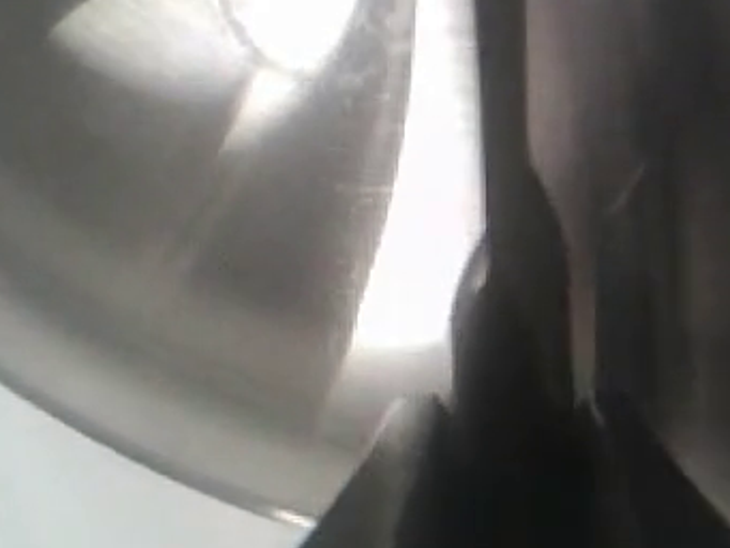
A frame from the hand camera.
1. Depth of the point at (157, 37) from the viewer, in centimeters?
14.5
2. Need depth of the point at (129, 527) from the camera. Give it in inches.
8.1
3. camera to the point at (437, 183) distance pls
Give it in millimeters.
138
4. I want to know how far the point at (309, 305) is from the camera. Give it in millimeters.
157
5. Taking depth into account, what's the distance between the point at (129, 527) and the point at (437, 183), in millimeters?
103
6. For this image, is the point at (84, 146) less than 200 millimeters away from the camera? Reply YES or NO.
YES.
